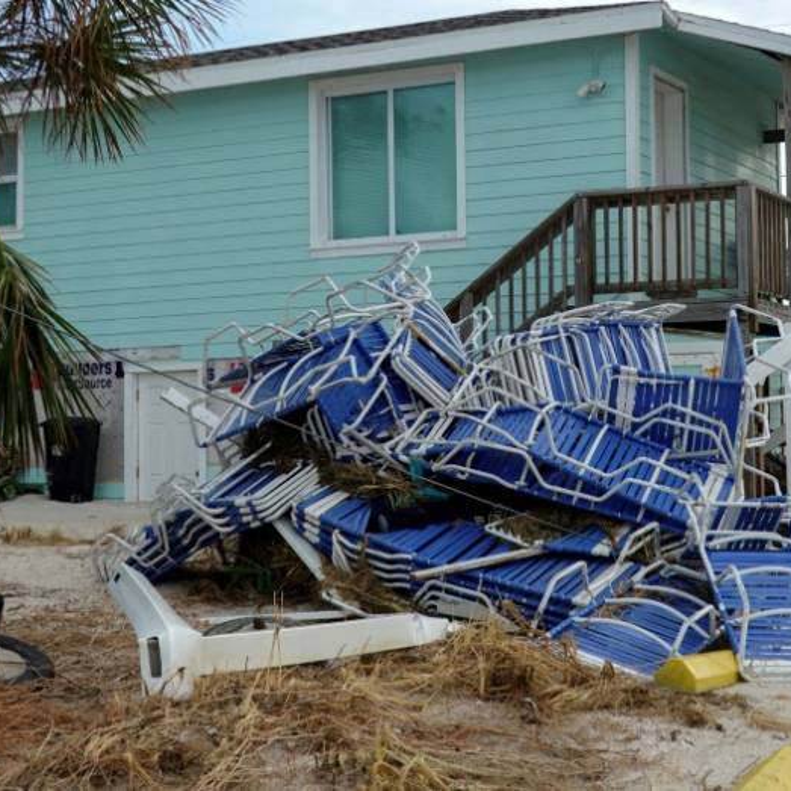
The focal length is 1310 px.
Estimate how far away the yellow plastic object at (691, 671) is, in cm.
516.4
